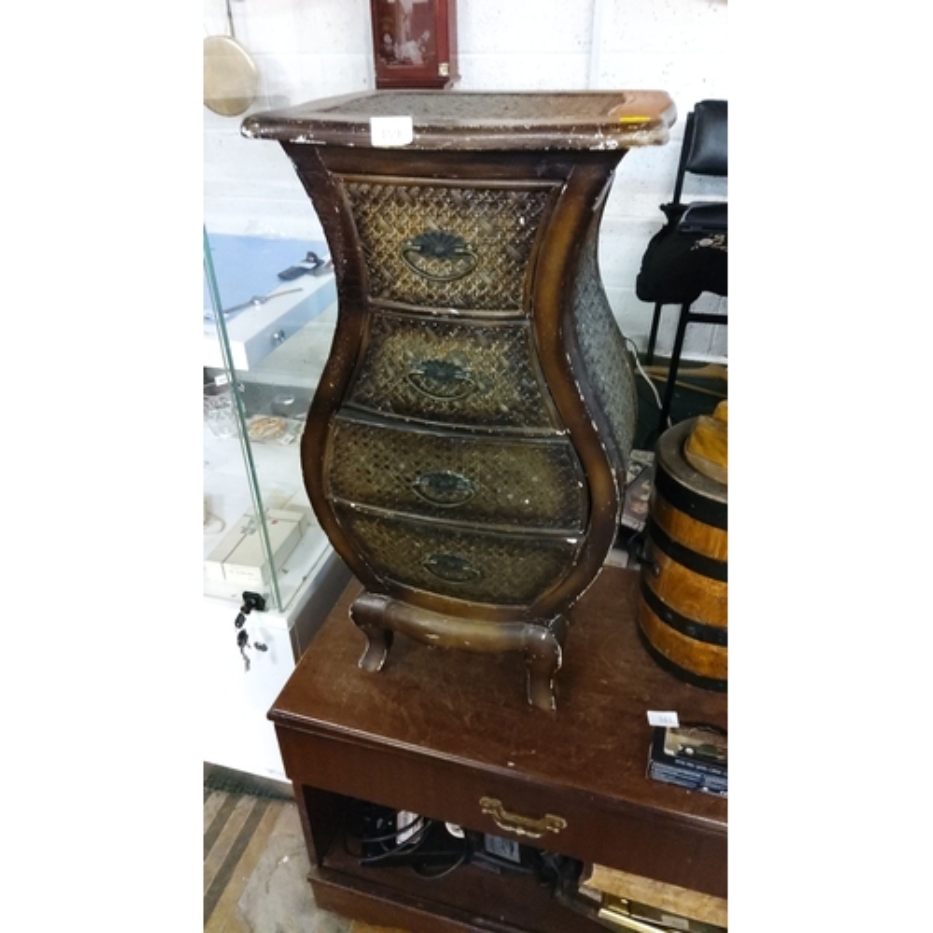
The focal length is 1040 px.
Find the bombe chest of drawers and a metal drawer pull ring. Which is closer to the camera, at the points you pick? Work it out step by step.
Bombe chest of drawers: at (467, 355), depth ~ 110.4 cm
Metal drawer pull ring: at (519, 820), depth ~ 129.5 cm
Depths: 110.4 < 129.5
Closer: bombe chest of drawers
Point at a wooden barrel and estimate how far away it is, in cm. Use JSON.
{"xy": [685, 568], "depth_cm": 129.2}
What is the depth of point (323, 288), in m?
1.575
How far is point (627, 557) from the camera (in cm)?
162.3
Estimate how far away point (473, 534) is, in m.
1.221
